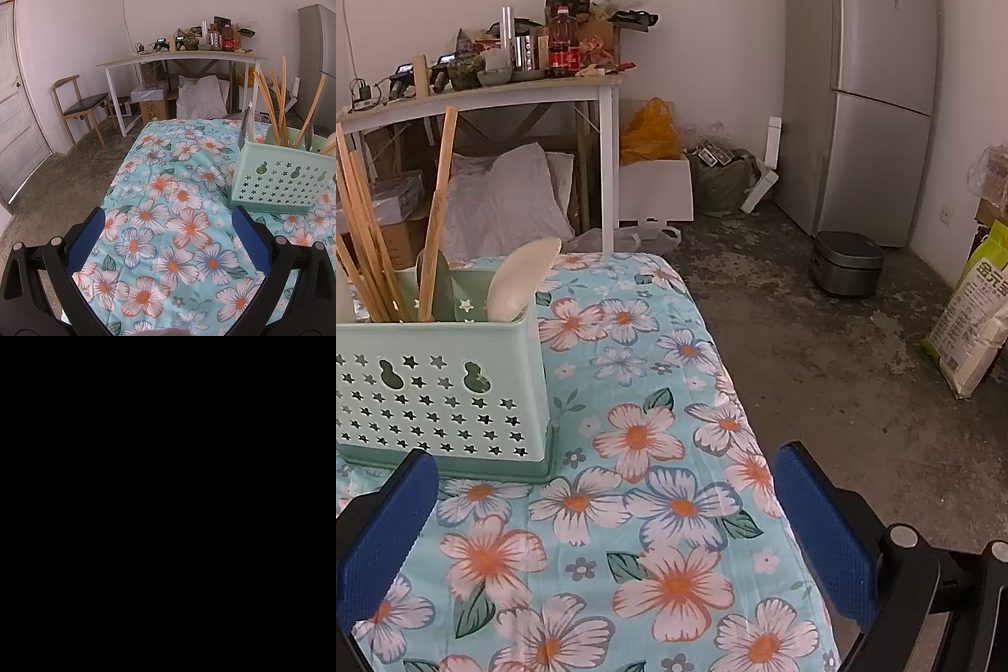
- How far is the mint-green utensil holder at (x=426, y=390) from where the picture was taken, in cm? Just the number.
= 22.1
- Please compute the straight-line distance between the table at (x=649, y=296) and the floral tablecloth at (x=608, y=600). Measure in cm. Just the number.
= 32.6
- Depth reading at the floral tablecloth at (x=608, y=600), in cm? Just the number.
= 21.2
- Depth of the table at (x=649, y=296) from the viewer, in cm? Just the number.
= 46.7
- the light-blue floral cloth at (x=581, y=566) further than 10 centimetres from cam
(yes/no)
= yes
